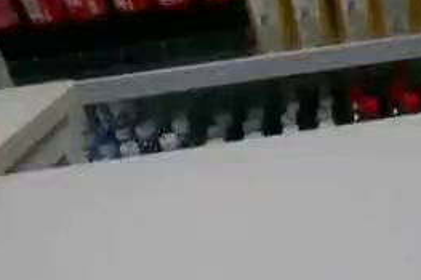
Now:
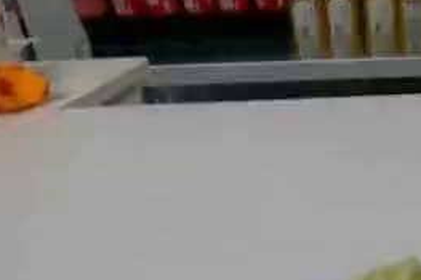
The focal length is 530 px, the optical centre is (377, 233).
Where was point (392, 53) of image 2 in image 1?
[370, 35]
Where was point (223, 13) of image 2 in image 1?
[162, 8]
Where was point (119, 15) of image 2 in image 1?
[34, 23]
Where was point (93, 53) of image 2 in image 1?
[10, 73]
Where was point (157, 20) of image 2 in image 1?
[83, 24]
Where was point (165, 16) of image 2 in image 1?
[92, 19]
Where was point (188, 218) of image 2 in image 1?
out of view
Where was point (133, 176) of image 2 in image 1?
out of view
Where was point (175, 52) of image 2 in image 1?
[111, 60]
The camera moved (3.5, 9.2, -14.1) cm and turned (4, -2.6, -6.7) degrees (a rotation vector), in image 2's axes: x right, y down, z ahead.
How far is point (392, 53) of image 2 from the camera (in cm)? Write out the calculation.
Same point in image 1: (370, 35)
Lens distortion: small
Corrected for the turn = (370, 35) rotated by (-4, 2.6, 6.7) degrees = (414, 78)
Parallax in y = 78 - 53 = 25 px
Pixels from centre = 78 - 233 = -155 px
Depth = (focal length * move down - pixels from centre * move ahead) / parallax = (530 * 9.2 - (-155) * (-14.1)) / 25 = (4876 - 2185.5) / 25 = 2690.5 / 25 = 107.6 cm
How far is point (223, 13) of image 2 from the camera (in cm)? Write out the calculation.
Same point in image 1: (162, 8)
Lens distortion: small
Corrected for the turn = (162, 8) rotated by (-4, 2.6, 6.7) degrees = (219, 33)
Parallax in y = 33 - 13 = 20 px
Pixels from centre = 33 - 233 = -200 px
Depth = (focal length * move down - pixels from centre * move ahead) / parallax = (530 * 9.2 - (-200) * (-14.1)) / 20 = (4876 - 2820) / 20 = 2056 / 20 = 102.8 cm
